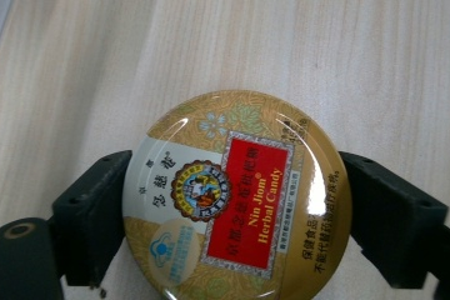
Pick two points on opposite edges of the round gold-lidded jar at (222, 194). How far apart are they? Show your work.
Physical size ≈ 6.1 cm
Opposite edges: (124, 194), (349, 194)
Apparent size = 349 - 124 = 225 px
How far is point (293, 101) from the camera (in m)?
0.11
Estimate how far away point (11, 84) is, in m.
0.11
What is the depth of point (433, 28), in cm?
12.1
